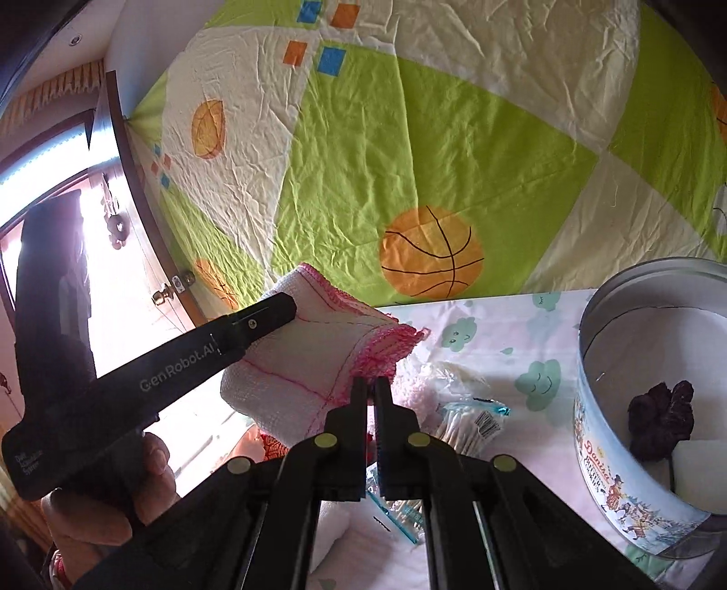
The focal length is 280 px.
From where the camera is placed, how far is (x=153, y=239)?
2.114 feet

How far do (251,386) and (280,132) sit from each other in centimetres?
36.4

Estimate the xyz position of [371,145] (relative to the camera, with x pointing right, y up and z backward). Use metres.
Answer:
(0.006, 0.201, -0.292)

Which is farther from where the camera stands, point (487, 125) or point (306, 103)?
point (306, 103)

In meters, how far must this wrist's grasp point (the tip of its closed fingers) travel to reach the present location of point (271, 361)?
0.058

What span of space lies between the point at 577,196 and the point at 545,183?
4.4 cm

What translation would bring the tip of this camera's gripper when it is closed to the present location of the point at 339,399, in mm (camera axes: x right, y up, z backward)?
(-15, -7, -6)

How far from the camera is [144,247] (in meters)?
0.676

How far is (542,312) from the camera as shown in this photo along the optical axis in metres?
0.295

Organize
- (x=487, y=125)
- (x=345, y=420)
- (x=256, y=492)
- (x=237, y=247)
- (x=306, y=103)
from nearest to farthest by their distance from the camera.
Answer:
(x=256, y=492) → (x=345, y=420) → (x=487, y=125) → (x=306, y=103) → (x=237, y=247)

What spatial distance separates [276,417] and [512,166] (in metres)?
0.311

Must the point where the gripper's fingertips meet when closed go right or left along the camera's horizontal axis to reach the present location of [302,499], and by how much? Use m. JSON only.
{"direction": "left", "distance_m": 0.017}

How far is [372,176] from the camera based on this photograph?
31.7cm

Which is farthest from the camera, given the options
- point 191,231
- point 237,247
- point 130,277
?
point 130,277

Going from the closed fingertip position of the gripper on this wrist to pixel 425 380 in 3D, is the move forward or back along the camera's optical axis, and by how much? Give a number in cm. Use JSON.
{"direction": "forward", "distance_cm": 11.2}

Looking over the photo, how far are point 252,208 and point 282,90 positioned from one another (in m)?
0.220

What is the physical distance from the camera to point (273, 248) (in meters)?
0.480

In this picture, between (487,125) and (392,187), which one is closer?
(487,125)

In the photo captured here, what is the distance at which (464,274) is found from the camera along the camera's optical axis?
14.23 inches

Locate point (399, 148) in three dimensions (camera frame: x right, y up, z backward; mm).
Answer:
(38, 190, -281)

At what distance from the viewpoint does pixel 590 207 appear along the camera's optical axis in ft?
0.744

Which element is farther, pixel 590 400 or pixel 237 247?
pixel 237 247

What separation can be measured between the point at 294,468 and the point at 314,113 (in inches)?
15.14

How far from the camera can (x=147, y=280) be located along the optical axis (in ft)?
2.634

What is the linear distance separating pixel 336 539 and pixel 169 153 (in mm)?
789

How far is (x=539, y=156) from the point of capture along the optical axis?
8.55 inches

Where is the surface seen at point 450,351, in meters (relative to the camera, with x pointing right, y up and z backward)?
(0.097, -0.046, -0.315)
